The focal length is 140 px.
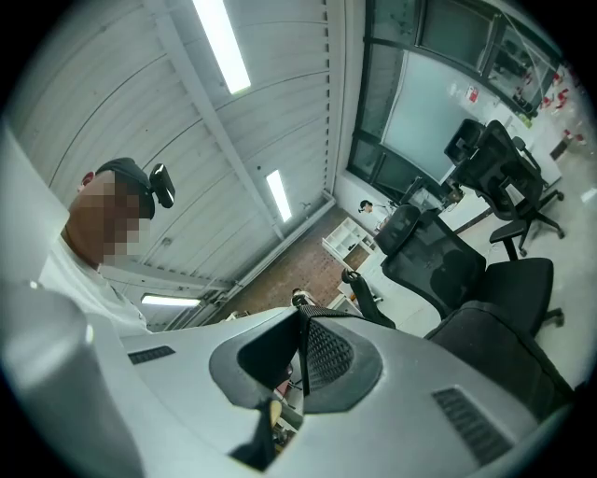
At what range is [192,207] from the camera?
156.0 centimetres

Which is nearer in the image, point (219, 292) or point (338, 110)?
point (338, 110)

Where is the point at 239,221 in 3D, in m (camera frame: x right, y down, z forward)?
(-1.041, -0.301, 2.363)

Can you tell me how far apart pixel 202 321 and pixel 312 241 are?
3.872 metres

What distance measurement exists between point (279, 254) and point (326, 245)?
47.84 inches

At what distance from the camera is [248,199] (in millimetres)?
2166

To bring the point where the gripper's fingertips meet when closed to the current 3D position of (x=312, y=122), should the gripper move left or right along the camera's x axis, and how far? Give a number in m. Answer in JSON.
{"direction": "right", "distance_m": 0.223}

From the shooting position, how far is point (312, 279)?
3.414 meters

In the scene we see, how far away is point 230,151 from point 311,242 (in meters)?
2.879

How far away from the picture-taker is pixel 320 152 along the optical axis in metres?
2.574

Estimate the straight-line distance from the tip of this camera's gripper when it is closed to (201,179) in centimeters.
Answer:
190.0

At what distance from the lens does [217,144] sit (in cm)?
126.2

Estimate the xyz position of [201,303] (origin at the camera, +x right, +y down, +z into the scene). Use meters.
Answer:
(-2.338, 1.576, 2.854)

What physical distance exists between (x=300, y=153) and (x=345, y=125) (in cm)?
97.1

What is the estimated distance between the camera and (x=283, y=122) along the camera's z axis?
1.603m

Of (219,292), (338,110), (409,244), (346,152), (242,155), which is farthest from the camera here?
(219,292)

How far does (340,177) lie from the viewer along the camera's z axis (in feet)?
10.457

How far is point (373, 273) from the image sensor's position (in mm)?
2809

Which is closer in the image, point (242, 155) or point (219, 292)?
point (242, 155)

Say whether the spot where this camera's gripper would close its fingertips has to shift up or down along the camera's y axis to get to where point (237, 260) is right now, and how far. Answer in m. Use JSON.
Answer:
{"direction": "down", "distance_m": 0.462}

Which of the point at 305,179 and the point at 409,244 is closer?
the point at 409,244

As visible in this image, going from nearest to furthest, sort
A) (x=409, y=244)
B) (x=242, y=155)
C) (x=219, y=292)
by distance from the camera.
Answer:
(x=409, y=244)
(x=242, y=155)
(x=219, y=292)

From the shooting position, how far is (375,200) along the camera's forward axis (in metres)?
2.785

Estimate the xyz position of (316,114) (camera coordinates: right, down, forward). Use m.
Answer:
(0.288, -1.982, 1.810)

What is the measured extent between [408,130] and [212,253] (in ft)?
12.985

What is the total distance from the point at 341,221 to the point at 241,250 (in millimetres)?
2733

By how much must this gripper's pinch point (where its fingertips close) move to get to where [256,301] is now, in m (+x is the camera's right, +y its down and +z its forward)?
(-1.077, 1.536, 3.248)
